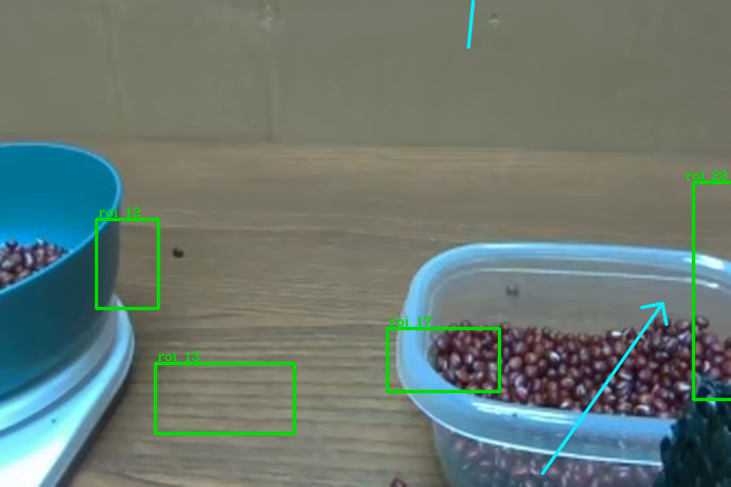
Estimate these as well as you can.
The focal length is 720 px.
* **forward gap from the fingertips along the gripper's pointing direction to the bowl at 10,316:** 6.2 in.
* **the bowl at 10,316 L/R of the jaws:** Left.
